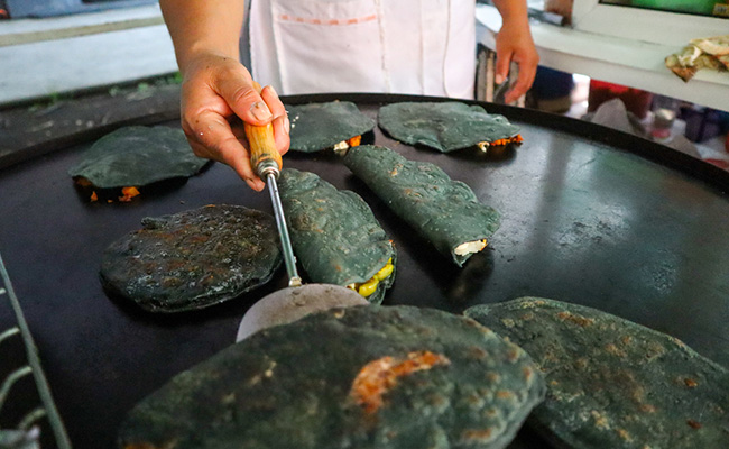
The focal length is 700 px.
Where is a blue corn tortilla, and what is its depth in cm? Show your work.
Location: (192, 258)
Edge pixels: (102, 276), (279, 243)
Apparent size = √((279 - 102)² + (276 - 243)²) = 180 px
Real size ≈ 17.8 cm
Distance = focal length × real size / apparent size = 700 × 17.8 / 180 = 69.2 cm
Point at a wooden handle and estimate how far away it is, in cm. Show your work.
Location: (261, 143)
Edge pixels: (254, 82), (265, 180)
Apparent size = √((265 - 254)² + (180 - 82)²) = 99 px
Real size ≈ 9.9 cm
Distance = focal length × real size / apparent size = 700 × 9.9 / 99 = 70.0 cm
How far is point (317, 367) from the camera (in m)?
0.471
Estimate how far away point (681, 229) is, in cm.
74.5
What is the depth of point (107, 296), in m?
0.672
